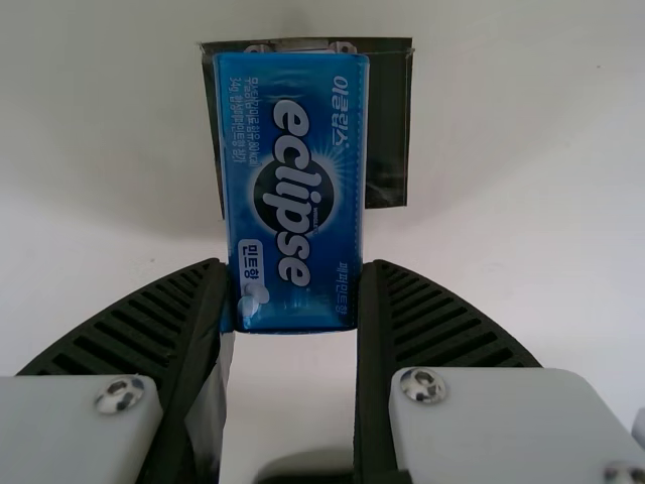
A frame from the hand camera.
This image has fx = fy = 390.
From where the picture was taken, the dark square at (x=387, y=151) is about 142 mm away.
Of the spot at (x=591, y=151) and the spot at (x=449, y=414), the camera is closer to the spot at (x=449, y=414).
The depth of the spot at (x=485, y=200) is 153 mm.
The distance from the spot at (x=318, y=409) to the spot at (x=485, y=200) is 122 mm.
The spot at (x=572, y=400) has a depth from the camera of 63 mm.
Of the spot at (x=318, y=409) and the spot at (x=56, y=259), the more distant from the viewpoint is the spot at (x=318, y=409).
